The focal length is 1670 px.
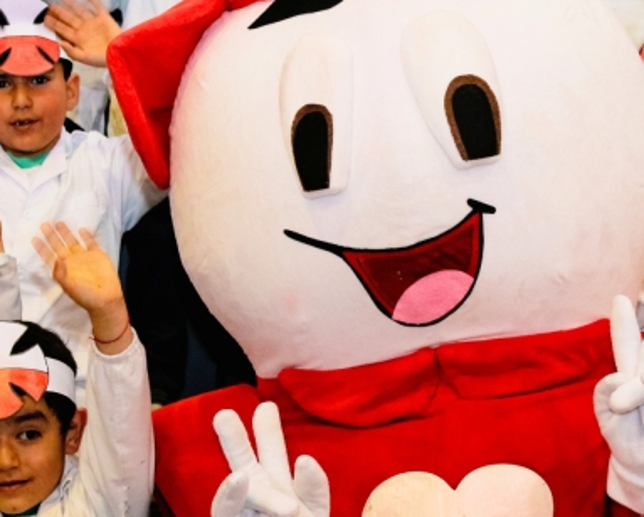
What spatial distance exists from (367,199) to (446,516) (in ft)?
1.32

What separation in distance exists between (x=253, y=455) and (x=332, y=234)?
300mm

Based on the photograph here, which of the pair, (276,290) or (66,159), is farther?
(66,159)

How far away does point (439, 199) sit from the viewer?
79.8 inches

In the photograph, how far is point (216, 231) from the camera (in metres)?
2.15

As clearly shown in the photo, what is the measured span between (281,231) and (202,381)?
1558 mm

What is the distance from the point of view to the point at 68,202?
3.31 metres

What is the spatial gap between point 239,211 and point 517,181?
0.35 metres

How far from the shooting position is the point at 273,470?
1.91 m

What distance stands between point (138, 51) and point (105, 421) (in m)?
0.55

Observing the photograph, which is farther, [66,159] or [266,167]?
[66,159]

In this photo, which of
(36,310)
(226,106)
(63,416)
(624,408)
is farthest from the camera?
(36,310)

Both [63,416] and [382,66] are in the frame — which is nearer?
[382,66]

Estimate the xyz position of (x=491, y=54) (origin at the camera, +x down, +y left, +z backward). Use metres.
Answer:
(-0.25, -0.21, -2.08)

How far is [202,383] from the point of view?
3610mm

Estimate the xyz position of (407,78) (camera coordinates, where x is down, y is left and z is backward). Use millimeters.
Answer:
(-222, -106, -2060)

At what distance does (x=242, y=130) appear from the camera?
2.13 m

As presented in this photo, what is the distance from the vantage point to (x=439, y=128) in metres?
2.03

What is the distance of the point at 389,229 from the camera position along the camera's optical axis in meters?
2.04

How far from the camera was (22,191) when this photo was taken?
334 centimetres

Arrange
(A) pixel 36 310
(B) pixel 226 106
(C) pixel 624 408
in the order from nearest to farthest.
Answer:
(C) pixel 624 408 < (B) pixel 226 106 < (A) pixel 36 310

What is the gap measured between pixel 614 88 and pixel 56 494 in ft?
3.69

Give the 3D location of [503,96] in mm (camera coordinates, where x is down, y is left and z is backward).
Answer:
(-201, -226, -2069)
